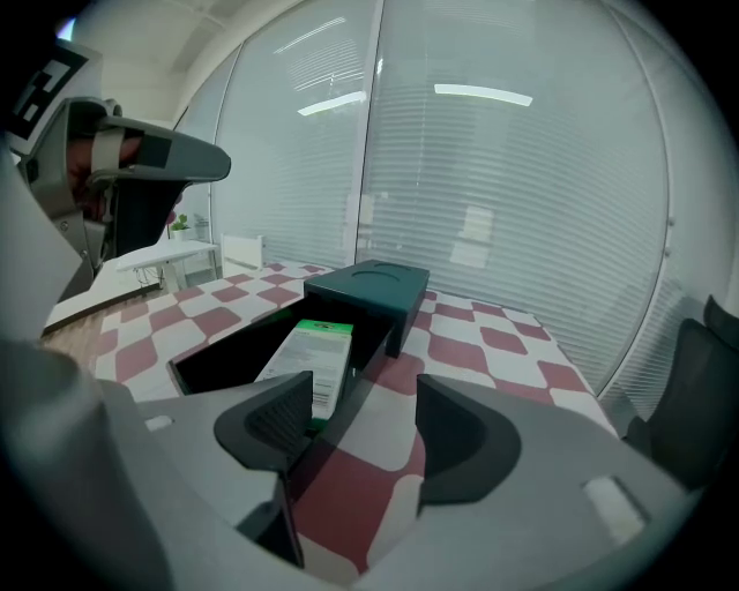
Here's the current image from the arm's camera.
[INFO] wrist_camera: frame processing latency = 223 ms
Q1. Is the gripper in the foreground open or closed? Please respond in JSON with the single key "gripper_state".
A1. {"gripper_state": "open"}

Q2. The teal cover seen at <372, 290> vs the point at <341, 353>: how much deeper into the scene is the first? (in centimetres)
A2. 6.3 centimetres

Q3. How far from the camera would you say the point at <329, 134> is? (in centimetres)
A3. 43.9 centimetres

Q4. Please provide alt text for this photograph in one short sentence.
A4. A gripper faces a dark teal box with an open drawer holding a white and green package on a checkered table.

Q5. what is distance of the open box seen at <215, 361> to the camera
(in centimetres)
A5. 11.6 centimetres

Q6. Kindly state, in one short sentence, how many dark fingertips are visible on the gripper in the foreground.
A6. Two dark fingertips are visible on the foreground gripper.

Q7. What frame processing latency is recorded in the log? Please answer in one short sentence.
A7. The recorded frame processing latency is 223 ms.

